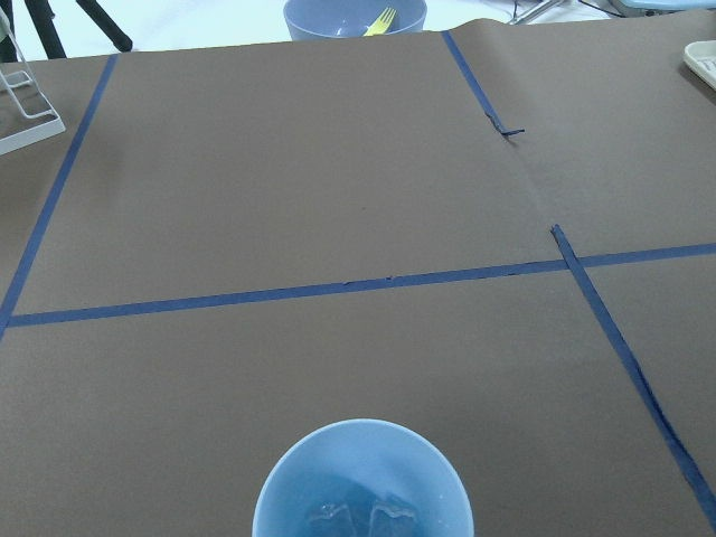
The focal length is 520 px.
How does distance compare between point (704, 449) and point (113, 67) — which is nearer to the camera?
point (704, 449)

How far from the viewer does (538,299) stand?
355mm

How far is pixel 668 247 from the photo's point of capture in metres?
0.39

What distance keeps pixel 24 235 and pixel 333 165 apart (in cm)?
25.5

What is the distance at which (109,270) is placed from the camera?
0.38 m

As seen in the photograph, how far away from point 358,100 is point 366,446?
40.5 cm

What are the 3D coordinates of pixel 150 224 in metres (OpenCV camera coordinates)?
(-0.165, -0.037, 0.413)

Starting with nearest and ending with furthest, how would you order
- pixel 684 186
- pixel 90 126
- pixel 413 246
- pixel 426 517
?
1. pixel 426 517
2. pixel 413 246
3. pixel 684 186
4. pixel 90 126

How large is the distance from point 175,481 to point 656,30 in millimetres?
713

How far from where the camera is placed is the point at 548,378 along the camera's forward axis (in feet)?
1.03

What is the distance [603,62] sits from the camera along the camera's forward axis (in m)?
0.58

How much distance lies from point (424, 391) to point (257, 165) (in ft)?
0.85

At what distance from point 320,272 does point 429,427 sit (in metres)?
0.14

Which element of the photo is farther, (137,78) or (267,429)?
(137,78)

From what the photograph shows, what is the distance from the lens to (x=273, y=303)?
1.167 ft

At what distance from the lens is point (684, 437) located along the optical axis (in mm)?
286

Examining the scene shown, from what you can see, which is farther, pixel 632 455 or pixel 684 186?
pixel 684 186

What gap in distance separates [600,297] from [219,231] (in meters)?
0.28

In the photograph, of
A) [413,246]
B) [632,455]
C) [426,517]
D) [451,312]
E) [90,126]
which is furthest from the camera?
[90,126]

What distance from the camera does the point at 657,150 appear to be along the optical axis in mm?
469

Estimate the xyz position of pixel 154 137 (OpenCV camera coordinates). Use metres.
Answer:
(-0.194, -0.128, 0.496)

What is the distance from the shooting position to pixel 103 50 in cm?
84.1

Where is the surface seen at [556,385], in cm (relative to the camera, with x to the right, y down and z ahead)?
(11.8, 6.8, 31.0)
